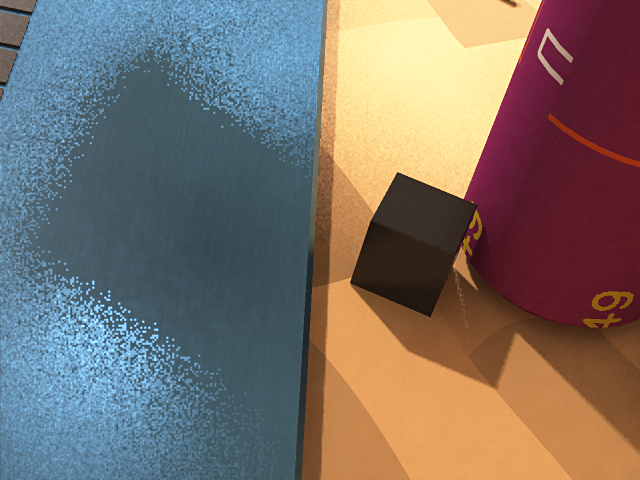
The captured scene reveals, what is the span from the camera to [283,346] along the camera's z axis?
32.6cm

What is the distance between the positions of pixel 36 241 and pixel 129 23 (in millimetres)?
107

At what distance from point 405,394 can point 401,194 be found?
5.7cm

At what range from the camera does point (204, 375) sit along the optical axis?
0.313 meters

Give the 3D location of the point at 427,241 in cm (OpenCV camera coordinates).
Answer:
(2.9, 0.0, 34.8)

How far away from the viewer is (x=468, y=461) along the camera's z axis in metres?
0.327

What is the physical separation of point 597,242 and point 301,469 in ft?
0.339

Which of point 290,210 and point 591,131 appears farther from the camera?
point 290,210

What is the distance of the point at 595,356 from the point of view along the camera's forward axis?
0.366 m

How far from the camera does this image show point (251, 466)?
0.296m

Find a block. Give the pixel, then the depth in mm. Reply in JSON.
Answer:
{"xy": [412, 243], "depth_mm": 349}

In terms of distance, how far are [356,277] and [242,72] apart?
0.085 meters

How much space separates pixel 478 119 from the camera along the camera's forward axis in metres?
0.439

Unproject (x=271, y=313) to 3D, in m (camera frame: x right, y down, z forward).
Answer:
(-0.012, 0.019, 0.333)

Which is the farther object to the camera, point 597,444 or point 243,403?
point 597,444

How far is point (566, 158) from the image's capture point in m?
0.334

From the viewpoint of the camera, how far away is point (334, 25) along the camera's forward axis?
0.462 m
